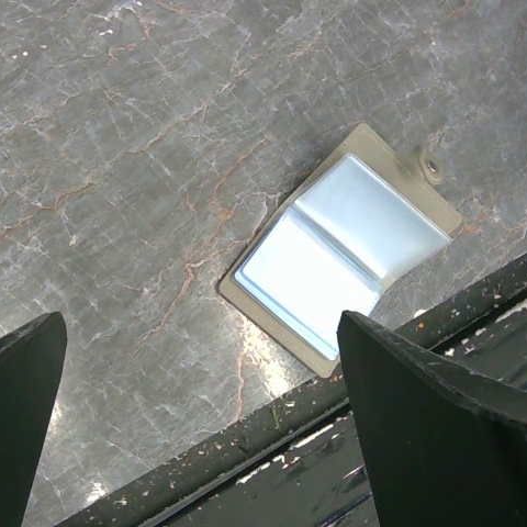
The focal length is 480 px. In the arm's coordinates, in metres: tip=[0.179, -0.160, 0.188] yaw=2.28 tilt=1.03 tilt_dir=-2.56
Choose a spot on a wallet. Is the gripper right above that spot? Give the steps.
Wallet: pixel (340, 248)
Going straight down, the gripper lands at: (149, 327)
Offset right in the image ≈ 0.136 m
Offset up in the image ≈ 0.056 m
Image right, in the arm's axes = (cos(yaw), sin(yaw)) = (cos(2.28), sin(2.28)) = (-0.651, 0.759)
Image up, in the arm's axes = (-sin(yaw), cos(yaw)) = (-0.759, -0.651)
Move = offset right · image right + offset up · image up = 0.136 · (-0.651, 0.759) + 0.056 · (-0.759, -0.651) = (-0.131, 0.067) m
New position = tip + move = (0.179, -0.160) + (-0.131, 0.067) = (0.048, -0.093) m
Length of the move = √((-0.131)² + 0.067²) = 0.147 m
Lined up (within 0.02 m)? 0.147 ≥ 0.02, so no
